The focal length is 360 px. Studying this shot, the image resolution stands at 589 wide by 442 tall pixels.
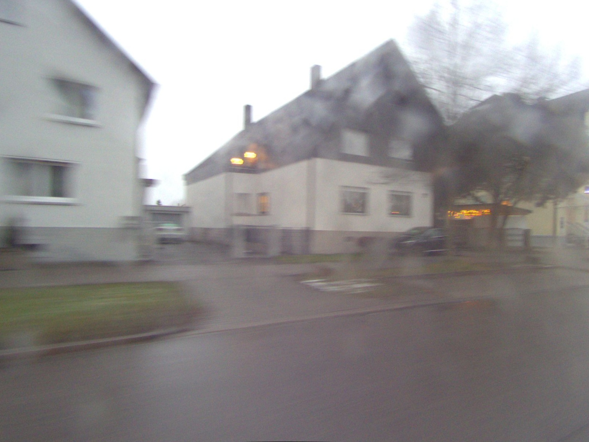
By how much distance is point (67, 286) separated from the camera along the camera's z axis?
7.37 meters

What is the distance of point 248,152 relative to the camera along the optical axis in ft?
76.6

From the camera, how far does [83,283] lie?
7529mm

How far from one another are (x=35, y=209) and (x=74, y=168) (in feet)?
5.71

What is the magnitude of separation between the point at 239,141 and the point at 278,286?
15.0m

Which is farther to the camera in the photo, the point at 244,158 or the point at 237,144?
the point at 244,158

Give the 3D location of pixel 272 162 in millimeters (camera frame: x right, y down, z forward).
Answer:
(-1237, -3201, 20758)

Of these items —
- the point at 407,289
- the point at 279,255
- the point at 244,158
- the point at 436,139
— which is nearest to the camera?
the point at 407,289

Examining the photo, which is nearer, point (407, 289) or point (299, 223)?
point (407, 289)

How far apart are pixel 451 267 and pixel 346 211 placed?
688 centimetres

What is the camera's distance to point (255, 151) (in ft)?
75.2

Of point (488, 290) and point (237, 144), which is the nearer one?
point (488, 290)

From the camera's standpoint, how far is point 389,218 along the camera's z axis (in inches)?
771

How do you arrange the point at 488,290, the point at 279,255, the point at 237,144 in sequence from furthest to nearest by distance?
the point at 237,144 → the point at 279,255 → the point at 488,290

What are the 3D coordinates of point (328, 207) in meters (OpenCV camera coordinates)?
(1.62, -0.63, 17.59)

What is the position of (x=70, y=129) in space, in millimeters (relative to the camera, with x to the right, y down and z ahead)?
(-7578, -2990, 12182)

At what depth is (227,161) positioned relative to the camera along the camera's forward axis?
72.3 feet

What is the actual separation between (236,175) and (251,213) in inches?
97.1

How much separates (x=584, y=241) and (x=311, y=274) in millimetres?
27648

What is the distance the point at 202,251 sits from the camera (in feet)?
50.6

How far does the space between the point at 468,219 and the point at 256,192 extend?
1714 cm

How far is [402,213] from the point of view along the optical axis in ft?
65.6

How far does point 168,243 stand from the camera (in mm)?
18876
